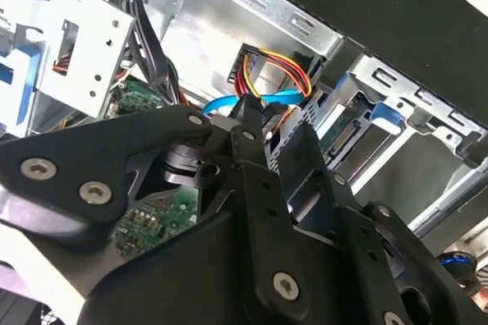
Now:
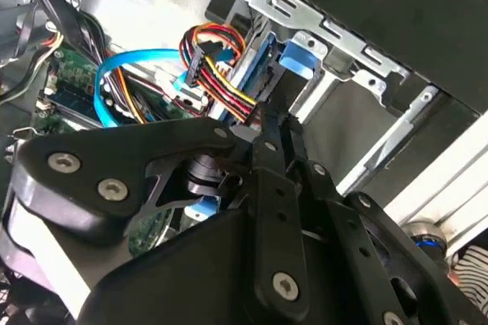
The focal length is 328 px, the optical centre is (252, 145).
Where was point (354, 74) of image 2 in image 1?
[433, 129]
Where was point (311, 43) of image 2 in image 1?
[400, 104]
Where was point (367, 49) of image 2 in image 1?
[453, 113]
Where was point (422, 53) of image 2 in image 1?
out of view
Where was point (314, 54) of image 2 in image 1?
[400, 113]
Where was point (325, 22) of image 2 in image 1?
[420, 92]
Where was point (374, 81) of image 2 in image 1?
[451, 136]
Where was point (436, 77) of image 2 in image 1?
out of view
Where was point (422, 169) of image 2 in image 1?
out of view
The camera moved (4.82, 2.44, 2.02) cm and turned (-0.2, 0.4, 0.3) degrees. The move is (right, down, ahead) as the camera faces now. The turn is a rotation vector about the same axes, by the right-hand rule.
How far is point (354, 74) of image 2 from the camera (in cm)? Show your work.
In image 1: (433, 129)
Lens distortion: small
Corrected for the turn = (433, 129) rotated by (0.2, -0.4, -0.3) degrees = (430, 127)
Parallax in x = 430 - 354 = 76 px
Pixels from centre = 430 - 252 = 178 px
Depth = (focal length · move right - pixels from centre · move ahead) / parallax = (328 · 4.82 - 178 · 2.02) / 76 = (1580.96 - 359.56) / 76 = 1221.4 / 76 = 16.1 cm
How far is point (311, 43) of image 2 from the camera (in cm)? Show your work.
In image 1: (400, 104)
Lens distortion: small
Corrected for the turn = (400, 104) rotated by (0.2, -0.4, -0.3) degrees = (397, 102)
Parallax in x = 397 - 311 = 86 px
Pixels from centre = 397 - 252 = 145 px
Depth = (focal length · move right - pixels from centre · move ahead) / parallax = (328 · 4.82 - 145 · 2.02) / 86 = (1580.96 - 292.9) / 86 = 1288.06 / 86 = 15.0 cm
